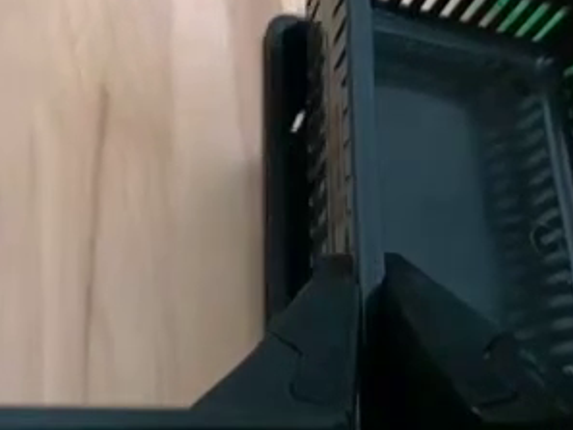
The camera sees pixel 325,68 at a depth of 13.5 centimetres.
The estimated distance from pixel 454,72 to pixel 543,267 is 6.2 centimetres.
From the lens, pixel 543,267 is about 17.5 centimetres away.
